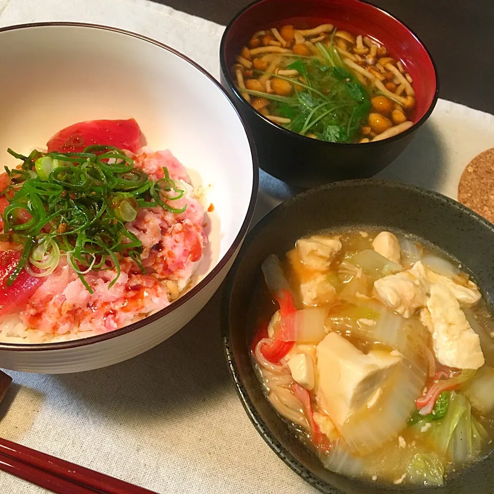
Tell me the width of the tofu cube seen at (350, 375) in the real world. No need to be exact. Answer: 4 centimeters
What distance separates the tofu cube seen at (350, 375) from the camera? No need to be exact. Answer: 31 centimeters
